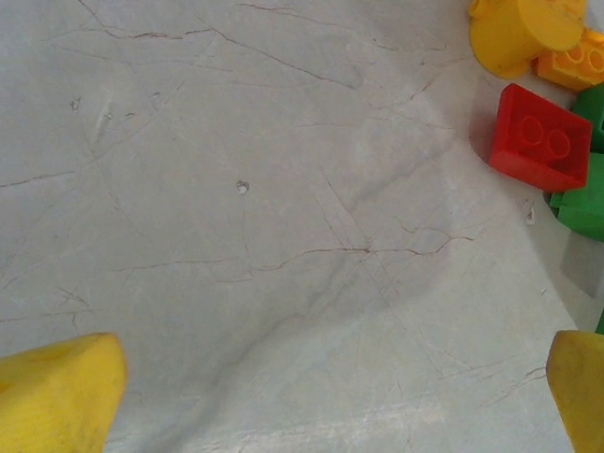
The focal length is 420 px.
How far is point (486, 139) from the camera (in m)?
0.198
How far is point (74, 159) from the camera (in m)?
0.135
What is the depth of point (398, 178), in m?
0.178
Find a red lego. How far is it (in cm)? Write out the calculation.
Location: (543, 140)
Edges: (525, 182), (557, 106)
Apparent size = sqrt((557 - 525)^2 + (182 - 106)^2) = 82 px
Real size ≈ 3.6 cm
Distance from the camera = focal length * real size / apparent size = 420 * 3.6 / 82 = 18.4 cm
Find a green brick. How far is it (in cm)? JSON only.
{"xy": [598, 211], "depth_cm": 18.7}
